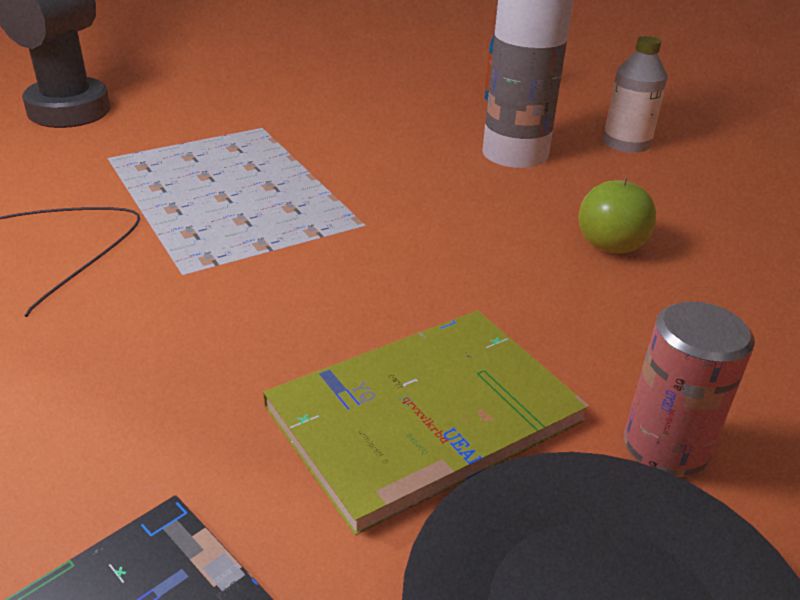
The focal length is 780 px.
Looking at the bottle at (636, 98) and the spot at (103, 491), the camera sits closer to the spot at (103, 491).
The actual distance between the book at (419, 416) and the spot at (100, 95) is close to 72.9 cm.
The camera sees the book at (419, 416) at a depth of 60.6 cm.
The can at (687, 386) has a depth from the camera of 53.3 cm.
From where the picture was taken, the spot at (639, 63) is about 99.5 cm away.
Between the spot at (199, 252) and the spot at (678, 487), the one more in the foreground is the spot at (678, 487).
